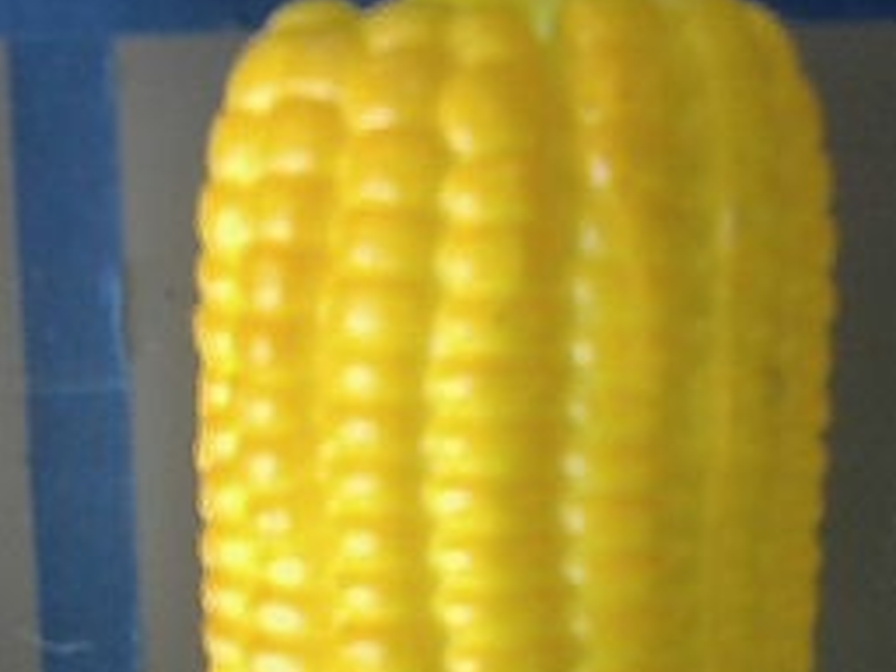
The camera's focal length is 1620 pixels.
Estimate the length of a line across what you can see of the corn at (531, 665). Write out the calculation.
True size ≈ 4.8 cm
Endpoints: (208, 665), (810, 665)
Size in the image = 810 - 208 = 602 px
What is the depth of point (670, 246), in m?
0.11
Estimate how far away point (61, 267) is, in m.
0.15
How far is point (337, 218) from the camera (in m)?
0.12
